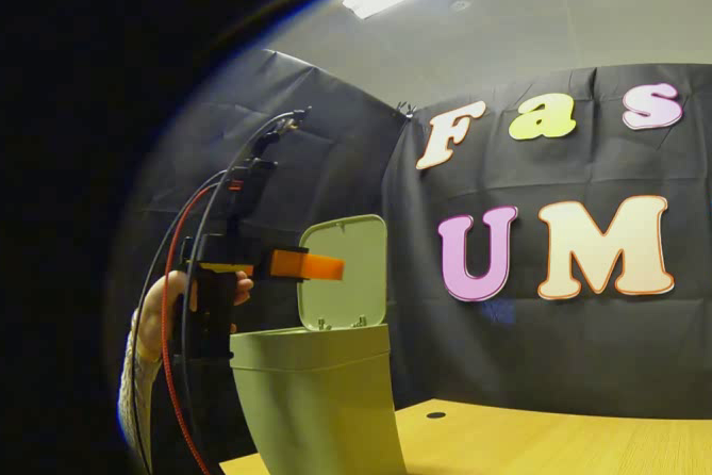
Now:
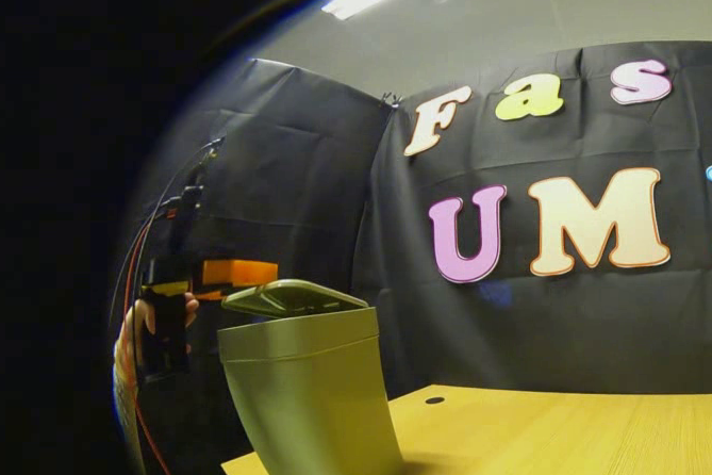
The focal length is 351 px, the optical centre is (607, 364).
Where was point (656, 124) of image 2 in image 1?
[665, 150]
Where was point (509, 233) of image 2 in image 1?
[517, 254]
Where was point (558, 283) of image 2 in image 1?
[564, 307]
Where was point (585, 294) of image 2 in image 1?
[590, 318]
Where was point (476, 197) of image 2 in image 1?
[487, 216]
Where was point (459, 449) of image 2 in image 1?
[462, 464]
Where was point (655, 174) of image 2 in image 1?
[662, 202]
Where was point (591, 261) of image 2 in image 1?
[597, 287]
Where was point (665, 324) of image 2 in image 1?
[666, 350]
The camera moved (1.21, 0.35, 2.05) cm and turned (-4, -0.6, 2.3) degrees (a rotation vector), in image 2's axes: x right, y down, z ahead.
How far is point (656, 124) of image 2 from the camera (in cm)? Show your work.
In image 1: (665, 150)
Lens distortion: too large to triangulate
Estimated depth ≈ 70.4 cm
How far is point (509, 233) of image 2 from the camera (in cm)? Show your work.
In image 1: (517, 254)
Lens distortion: too large to triangulate
Estimated depth ≈ 86.1 cm
